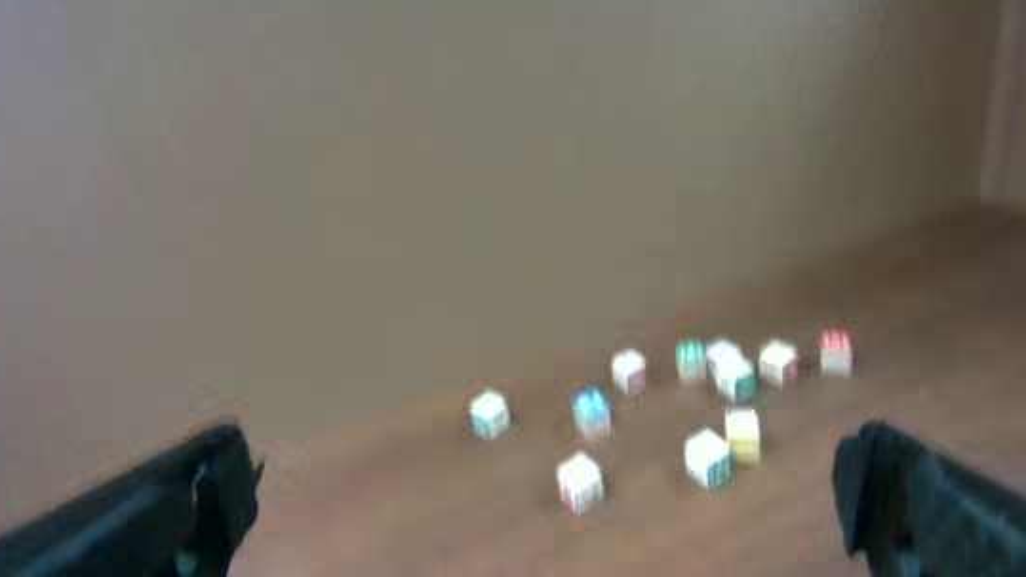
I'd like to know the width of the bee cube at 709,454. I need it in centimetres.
Approx. 4.2 centimetres
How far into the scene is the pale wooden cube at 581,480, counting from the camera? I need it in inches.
Approx. 21.6 inches
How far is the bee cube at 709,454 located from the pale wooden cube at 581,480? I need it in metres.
Approx. 0.117 metres
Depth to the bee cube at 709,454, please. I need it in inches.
Approx. 21.7 inches
